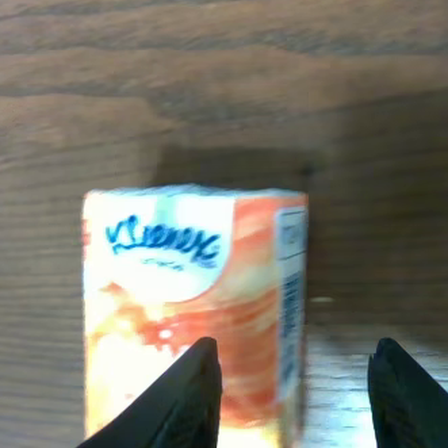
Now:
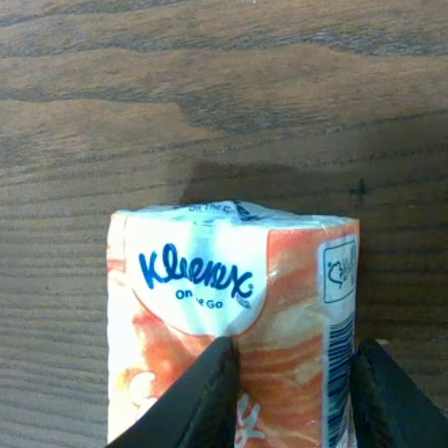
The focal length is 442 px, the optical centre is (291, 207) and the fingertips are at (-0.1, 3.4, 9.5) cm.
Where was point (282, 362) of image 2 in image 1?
[242, 316]
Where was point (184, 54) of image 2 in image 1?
[149, 53]
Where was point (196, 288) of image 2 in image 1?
[159, 253]
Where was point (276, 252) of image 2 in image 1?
[240, 216]
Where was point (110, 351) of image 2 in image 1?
[86, 321]
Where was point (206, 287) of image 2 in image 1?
[168, 251]
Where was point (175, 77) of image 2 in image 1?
[141, 74]
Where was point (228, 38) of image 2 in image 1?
[188, 39]
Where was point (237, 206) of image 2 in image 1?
[199, 185]
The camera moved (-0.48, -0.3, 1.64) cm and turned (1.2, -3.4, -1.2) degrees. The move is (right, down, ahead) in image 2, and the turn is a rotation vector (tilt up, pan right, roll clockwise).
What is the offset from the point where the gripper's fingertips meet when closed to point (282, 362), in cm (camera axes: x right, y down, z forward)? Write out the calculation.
Match in image 1: (242, 316)
Lens distortion: small
With the camera's turn undone = (242, 316) rotated by (-1.2, 3.4, 1.2) degrees = (266, 325)
Shift in y = 325 - 362 = -37 px
Pixels from centre = 325 - 207 = 118 px
Depth = (focal length * move down - pixels from centre * move ahead) / shift = (442 * (-0.3) - 118 * 1.64) / (-37) = (-132.6 - 193.52) / (-37) = -326.12 / (-37) = 8.8 cm
Right of the camera = (x - centre x) * depth / focal length = (282 - 291) * 8.8 / 442 = -0.2 cm
Down from the camera = (y - centre y) * depth / focal length = (362 - 207) * 8.8 / 442 = 3.1 cm
From the fingertips = (right, down, depth) - fingertips = (-0.2, 3.1, 8.8) - (-0.1, 3.4, 9.5) = (-0.1, -0.3, -0.7) cm
Between the fingers? yes
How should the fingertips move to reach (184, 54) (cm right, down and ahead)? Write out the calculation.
Match in image 1: (149, 53)
Lens distortion: small
With the camera's turn undone = (149, 53) rotated by (-1.2, 3.4, 1.2) degrees = (181, 63)
Shift in y = 63 - 54 = 9 px, too small to triangulate
Depth by eye ~ 12.0 cm
Right of the camera = (x - centre x) * depth / focal length = (184 - 291) * 12.0 / 442 = -2.9 cm
Down from the camera = (y - centre y) * depth / focal length = (54 - 207) * 12.0 / 442 = -4.2 cm
From the fingertips = (right, down, depth) - fingertips = (-2.9, -4.2, 12.0) - (-0.1, 3.4, 9.5) = (-2.8, -7.6, 2.5) cm
Between the fingers? no
